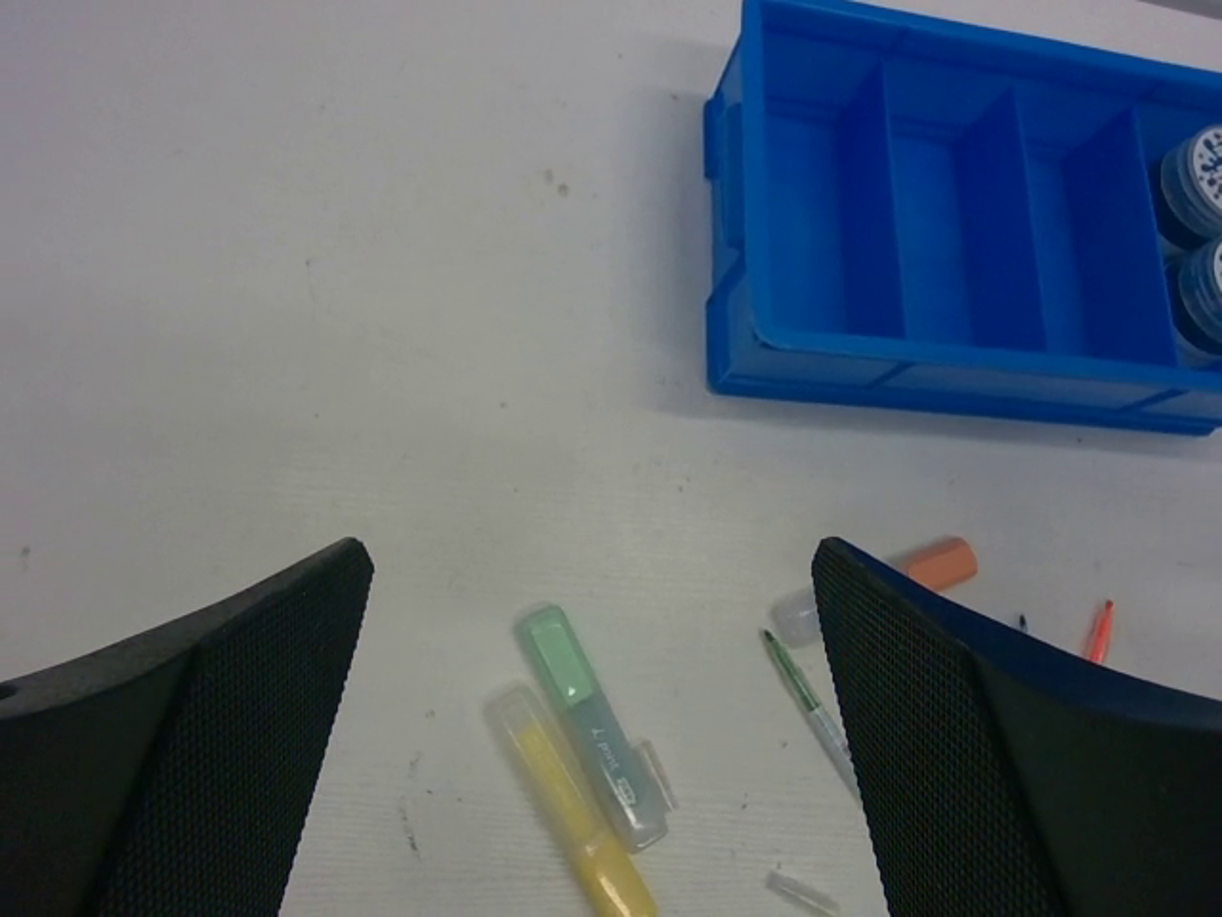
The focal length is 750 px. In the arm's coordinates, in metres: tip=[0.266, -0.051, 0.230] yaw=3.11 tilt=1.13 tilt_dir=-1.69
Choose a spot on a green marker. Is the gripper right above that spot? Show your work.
Green marker: pixel (631, 797)
Spot straight below the gripper: (514, 641)
Offset right in the picture ≈ 0.057 m
Offset up in the picture ≈ -0.071 m
Picture right, in the arm's axes = (cos(yaw), sin(yaw)) = (cos(3.11), sin(3.11)) = (-1.000, 0.032)
Picture up, in the arm's axes = (-sin(yaw), cos(yaw)) = (-0.032, -1.000)
Move = offset right × picture right + offset up × picture up = 0.057 × (-1.000, 0.032) + (-0.071) × (-0.032, -1.000) = (-0.055, 0.073) m
New position = tip + move = (0.266, -0.051) + (-0.055, 0.073) = (0.211, 0.022) m
Distance to move = √((-0.055)² + 0.073²) = 0.091 m
Lined up (within 0.02 m)? 0.091 ≥ 0.02, so no
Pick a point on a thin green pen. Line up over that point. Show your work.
Thin green pen: pixel (821, 721)
Spot straight below the gripper: (514, 641)
Offset right in the picture ≈ 0.155 m
Offset up in the picture ≈ -0.038 m
Picture right, in the arm's axes = (cos(yaw), sin(yaw)) = (cos(3.11), sin(3.11)) = (-1.000, 0.032)
Picture up, in the arm's axes = (-sin(yaw), cos(yaw)) = (-0.032, -1.000)
Move = offset right × picture right + offset up × picture up = 0.155 × (-1.000, 0.032) + (-0.038) × (-0.032, -1.000) = (-0.154, 0.043) m
New position = tip + move = (0.266, -0.051) + (-0.154, 0.043) = (0.112, -0.008) m
Distance to move = √((-0.154)² + 0.043²) = 0.160 m
Lined up already (within 0.02 m)? 0.160 ≥ 0.02, so no
